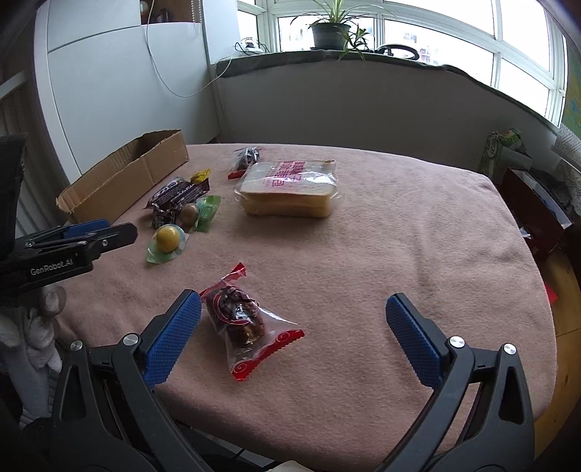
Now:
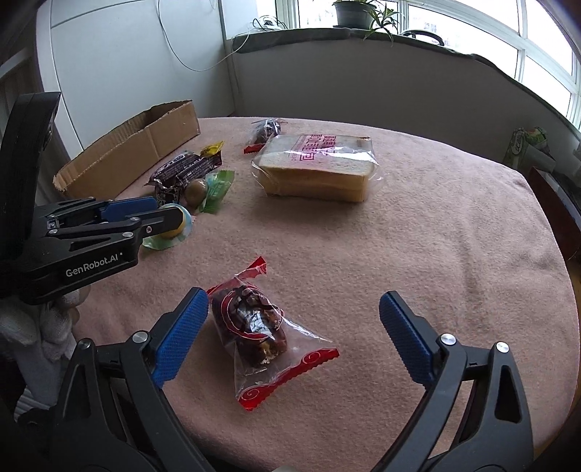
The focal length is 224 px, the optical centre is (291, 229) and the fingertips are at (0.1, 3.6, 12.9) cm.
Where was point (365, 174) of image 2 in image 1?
[327, 194]
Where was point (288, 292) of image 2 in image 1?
[265, 290]
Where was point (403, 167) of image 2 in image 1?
[367, 183]
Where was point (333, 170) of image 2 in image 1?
[300, 192]
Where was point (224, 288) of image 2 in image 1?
[214, 289]
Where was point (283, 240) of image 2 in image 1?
[261, 251]
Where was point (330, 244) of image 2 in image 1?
[299, 252]
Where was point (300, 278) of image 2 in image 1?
[275, 279]
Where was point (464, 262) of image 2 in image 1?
[417, 261]
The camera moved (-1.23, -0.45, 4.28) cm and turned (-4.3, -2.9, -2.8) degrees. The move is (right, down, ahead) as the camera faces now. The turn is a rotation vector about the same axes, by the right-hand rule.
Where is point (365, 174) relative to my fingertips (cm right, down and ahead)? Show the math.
In image 1: (327, 194)
Lens distortion: too large to triangulate
Depth ≈ 17.5 cm
Right of the camera ≈ 6.1 cm
Down from the camera ≈ -4.6 cm
From the fingertips = (right, down, depth) − fingertips = (6.1, -4.6, 17.5) − (0.1, 3.6, 12.9) = (6.0, -8.2, 4.6) cm
Between the fingers? no
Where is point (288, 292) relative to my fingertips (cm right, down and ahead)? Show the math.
In image 1: (265, 290)
Lens distortion: small
With the camera's turn undone = (265, 290) rotated by (4.3, 2.9, 2.8) degrees = (274, 271)
Shift in y = 271 − 292 = -21 px
Pixels from centre = 271 − 229 = 42 px
Depth = (focal length × move down − pixels from centre × move ahead) / shift = (224 × (-0.45) − 42 × 4.28) / (-21) = (-100.8 − 179.76) / (-21) = -280.56 / (-21) = 13.4 cm
Right of the camera = (x − centre x) × depth / focal length = (288 − 291) × 13.4 / 224 = -0.2 cm
Down from the camera = (y − centre y) × depth / focal length = (292 − 229) × 13.4 / 224 = 3.8 cm
From the fingertips = (right, down, depth) − fingertips = (-0.2, 3.8, 13.4) − (0.1, 3.6, 12.9) = (-0.3, 0.2, 0.5) cm
Between the fingers? yes
